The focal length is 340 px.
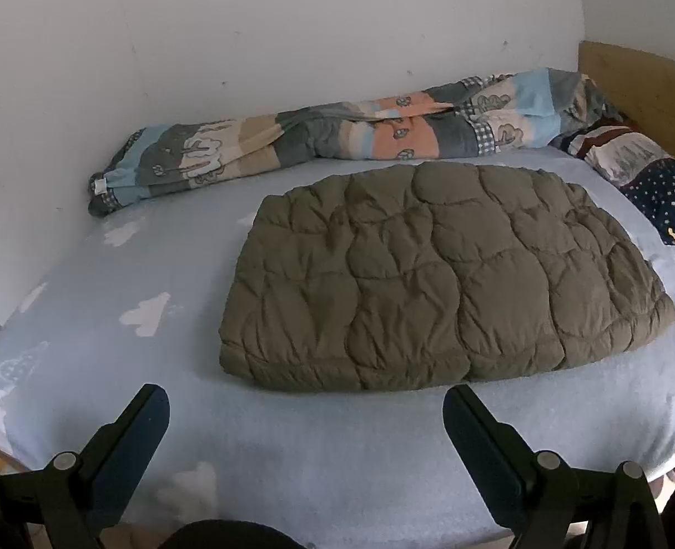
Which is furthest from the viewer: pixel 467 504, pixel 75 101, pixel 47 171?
pixel 75 101

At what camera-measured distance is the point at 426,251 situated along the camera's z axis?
0.350 metres

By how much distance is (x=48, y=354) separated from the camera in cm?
40.7

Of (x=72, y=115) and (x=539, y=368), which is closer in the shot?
(x=539, y=368)

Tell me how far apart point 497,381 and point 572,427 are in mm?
103

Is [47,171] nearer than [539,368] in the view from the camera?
No

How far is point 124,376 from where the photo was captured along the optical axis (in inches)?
14.88

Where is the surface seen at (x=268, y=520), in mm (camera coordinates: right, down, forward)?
(-57, 220, 244)

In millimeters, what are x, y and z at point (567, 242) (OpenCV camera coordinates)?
(271, -40, 335)

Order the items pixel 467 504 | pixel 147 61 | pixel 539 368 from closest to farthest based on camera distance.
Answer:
pixel 467 504
pixel 539 368
pixel 147 61

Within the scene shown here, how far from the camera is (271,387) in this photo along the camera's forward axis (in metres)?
0.322

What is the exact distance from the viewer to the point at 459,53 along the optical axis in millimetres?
1115

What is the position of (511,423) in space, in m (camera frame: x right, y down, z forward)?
(0.177, 0.144, 0.286)

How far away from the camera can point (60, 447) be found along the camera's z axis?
0.924 feet

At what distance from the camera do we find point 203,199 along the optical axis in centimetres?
82.5

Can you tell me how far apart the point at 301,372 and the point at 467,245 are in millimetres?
210

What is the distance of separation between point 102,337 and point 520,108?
115.5 cm

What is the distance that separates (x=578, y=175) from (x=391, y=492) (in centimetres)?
90.0

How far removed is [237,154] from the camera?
88.5 cm

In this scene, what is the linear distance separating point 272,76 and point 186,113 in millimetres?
394

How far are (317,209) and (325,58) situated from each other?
103.4 centimetres

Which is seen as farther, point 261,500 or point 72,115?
point 72,115

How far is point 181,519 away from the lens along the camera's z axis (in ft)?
0.782
